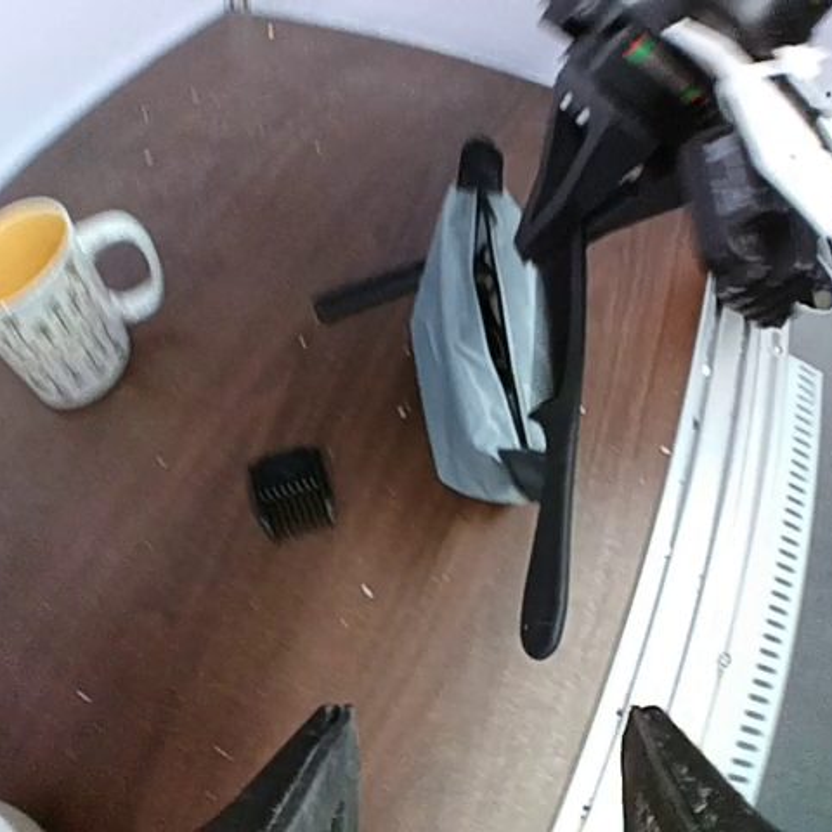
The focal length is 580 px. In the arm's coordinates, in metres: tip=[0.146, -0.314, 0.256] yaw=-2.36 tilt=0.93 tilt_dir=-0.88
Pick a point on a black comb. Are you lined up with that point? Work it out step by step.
Black comb: at (290, 484)
Where the gripper would land if lowered vertically: (439, 729)
Offset right in the picture ≈ -0.097 m
Offset up in the picture ≈ 0.140 m
Picture right, in the arm's axes = (cos(yaw), sin(yaw)) = (cos(-2.36), sin(-2.36)) = (-0.710, -0.704)
Picture up, in the arm's axes = (-sin(yaw), cos(yaw)) = (0.704, -0.710)
Move = offset right × picture right + offset up × picture up = -0.097 × (-0.710, -0.704) + 0.140 × (0.704, -0.710) = (0.167, -0.031) m
New position = tip + move = (0.146, -0.314) + (0.167, -0.031) = (0.313, -0.345) m
Length of the move = √(0.167² + (-0.031)²) = 0.170 m
Lined up (within 0.02 m)? 0.170 ≥ 0.02, so no
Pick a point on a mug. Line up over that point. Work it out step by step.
Mug: at (25, 295)
Where the gripper would land if lowered vertically: (439, 729)
Offset right in the picture ≈ -0.249 m
Offset up in the picture ≈ 0.189 m
Picture right, in the arm's axes = (cos(yaw), sin(yaw)) = (cos(-2.36), sin(-2.36)) = (-0.710, -0.704)
Picture up, in the arm's axes = (-sin(yaw), cos(yaw)) = (0.704, -0.710)
Move = offset right × picture right + offset up × picture up = -0.249 × (-0.710, -0.704) + 0.189 × (0.704, -0.710) = (0.310, 0.041) m
New position = tip + move = (0.146, -0.314) + (0.310, 0.041) = (0.456, -0.273) m
Length of the move = √(0.310² + 0.041²) = 0.313 m
Lined up before moving (within 0.02 m)? 0.313 ≥ 0.02, so no
